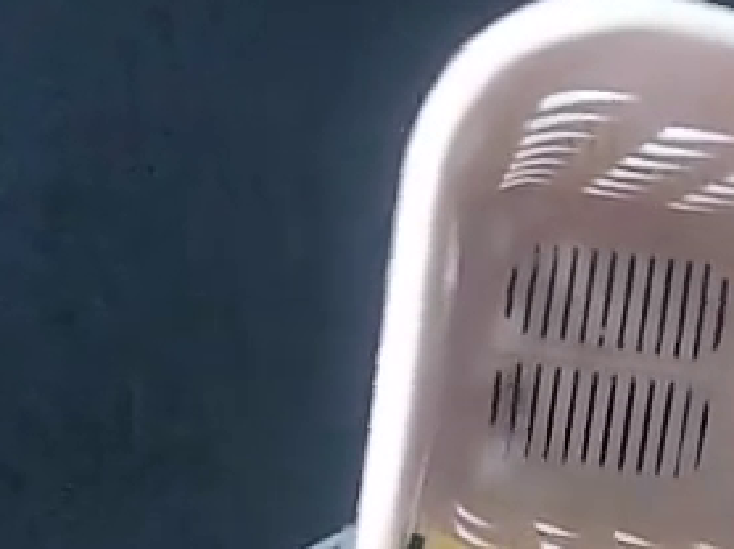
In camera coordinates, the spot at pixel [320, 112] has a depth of 25 centimeters.
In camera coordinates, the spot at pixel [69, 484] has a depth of 25 centimeters.
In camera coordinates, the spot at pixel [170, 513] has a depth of 24 centimeters.
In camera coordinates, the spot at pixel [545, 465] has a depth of 21 centimeters.
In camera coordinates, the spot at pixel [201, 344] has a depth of 25 centimeters.
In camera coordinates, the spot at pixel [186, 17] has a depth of 26 centimeters.
